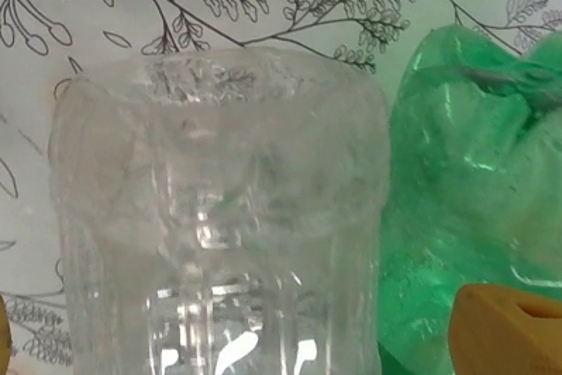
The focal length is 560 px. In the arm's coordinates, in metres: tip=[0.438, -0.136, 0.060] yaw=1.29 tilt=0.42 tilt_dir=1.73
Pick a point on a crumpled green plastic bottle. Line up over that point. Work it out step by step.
Crumpled green plastic bottle: at (520, 179)
Spot straight below the gripper: (176, 237)
Offset right in the picture ≈ 0.055 m
Offset up in the picture ≈ 0.018 m
Picture right, in the arm's axes = (cos(yaw), sin(yaw)) = (cos(1.29), sin(1.29)) = (0.277, 0.961)
Picture up, in the arm's axes = (-sin(yaw), cos(yaw)) = (-0.961, 0.277)
Move = offset right · picture right + offset up · picture up = 0.055 · (0.277, 0.961) + 0.018 · (-0.961, 0.277) = (-0.002, 0.058) m
Target = tip + move = (0.438, -0.136) + (-0.002, 0.058) = (0.436, -0.078) m
Length of the move = √((-0.002)² + 0.058²) = 0.058 m
Lined up before moving (within 0.02 m)? 0.058 ≥ 0.02, so no
